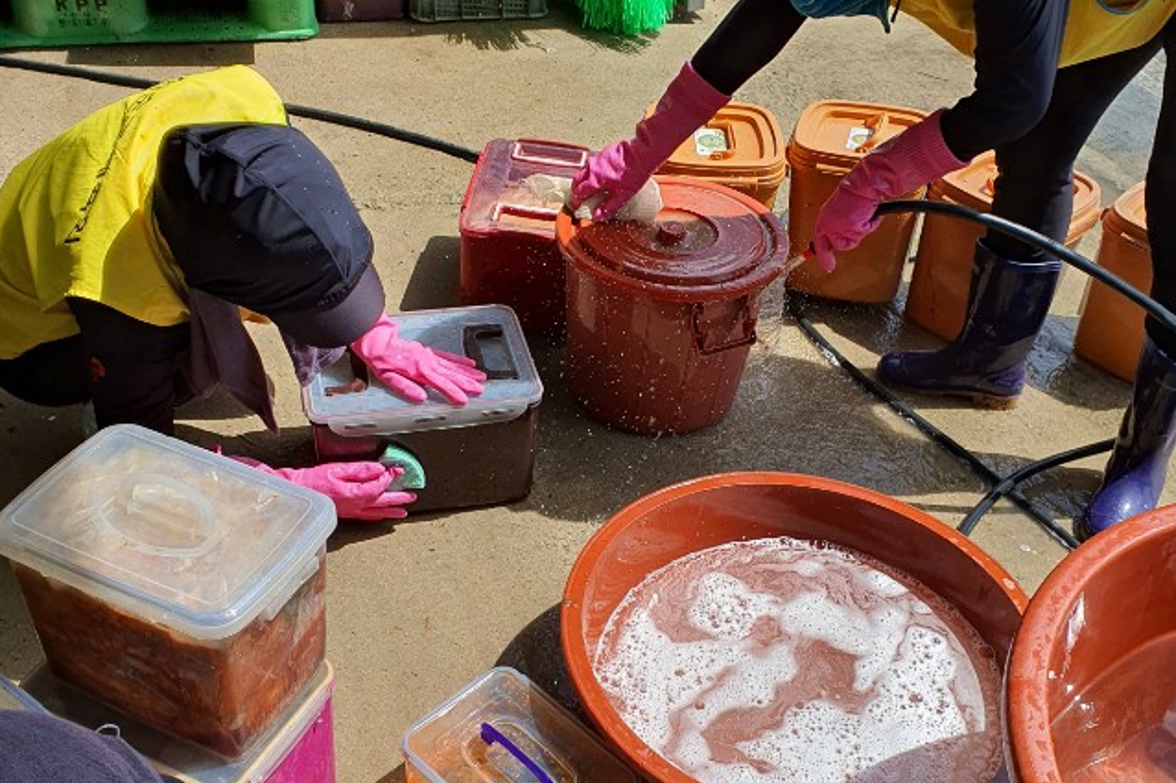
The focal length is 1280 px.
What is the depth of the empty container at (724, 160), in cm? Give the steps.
Opposite edges: (674, 151), (782, 184)
Actual span ≈ 27.1 cm
Span in pixels = √((782 - 674)² + (184 - 151)²) = 113 px
Distance = focal length · actual span / span in pixels = 1280 · 27.1 / 113 = 307.0 cm
